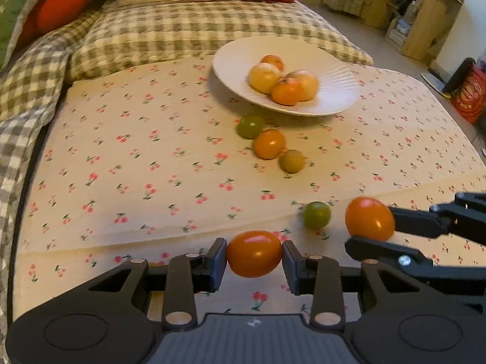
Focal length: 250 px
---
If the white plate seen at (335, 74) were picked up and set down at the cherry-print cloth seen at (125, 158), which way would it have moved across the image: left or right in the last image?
left

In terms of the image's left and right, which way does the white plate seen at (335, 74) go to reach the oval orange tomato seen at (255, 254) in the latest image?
left

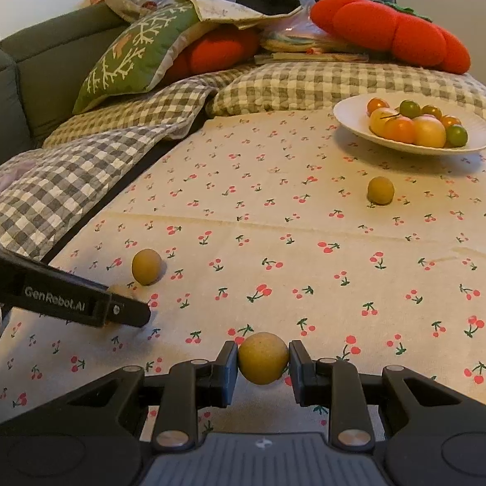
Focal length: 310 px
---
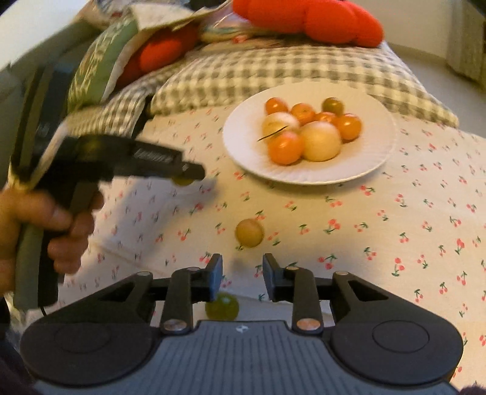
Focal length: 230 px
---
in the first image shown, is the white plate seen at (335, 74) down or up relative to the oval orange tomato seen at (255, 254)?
up

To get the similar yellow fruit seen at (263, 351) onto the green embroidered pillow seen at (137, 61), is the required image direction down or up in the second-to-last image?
up

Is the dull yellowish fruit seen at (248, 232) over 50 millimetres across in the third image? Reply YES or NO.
NO

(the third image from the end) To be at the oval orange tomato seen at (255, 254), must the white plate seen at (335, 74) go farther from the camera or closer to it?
closer

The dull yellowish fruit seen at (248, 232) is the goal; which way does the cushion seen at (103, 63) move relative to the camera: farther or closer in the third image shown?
closer

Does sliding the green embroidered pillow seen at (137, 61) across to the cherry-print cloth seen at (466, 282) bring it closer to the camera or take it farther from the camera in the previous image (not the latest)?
closer

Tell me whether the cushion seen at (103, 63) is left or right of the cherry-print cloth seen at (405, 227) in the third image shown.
left

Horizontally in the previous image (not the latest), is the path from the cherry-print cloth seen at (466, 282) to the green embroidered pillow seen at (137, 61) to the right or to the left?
left

